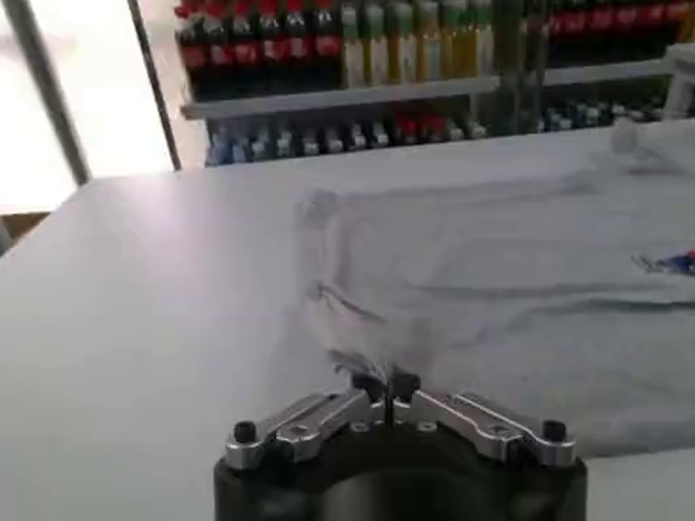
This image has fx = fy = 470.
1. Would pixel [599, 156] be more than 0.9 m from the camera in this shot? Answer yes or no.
no
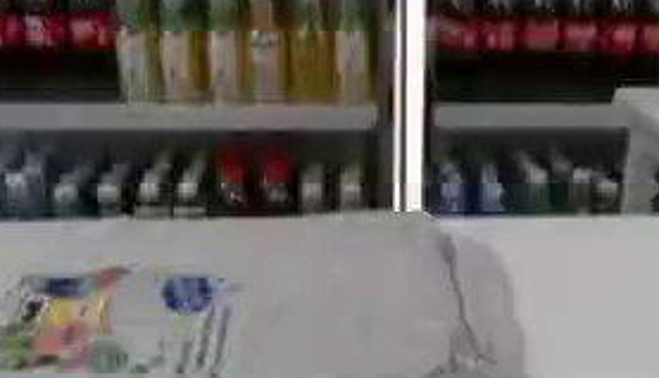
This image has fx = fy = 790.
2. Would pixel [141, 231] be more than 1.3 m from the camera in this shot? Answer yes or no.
no
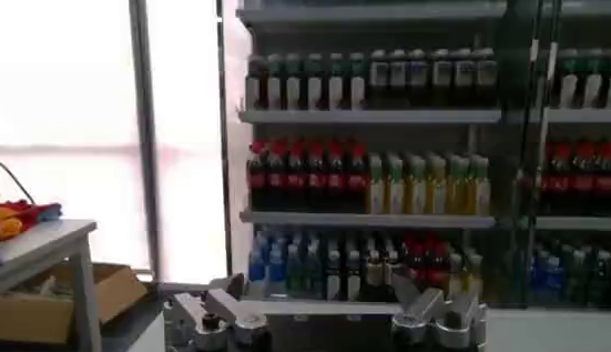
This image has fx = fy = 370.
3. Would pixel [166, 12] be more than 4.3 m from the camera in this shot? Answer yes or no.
no
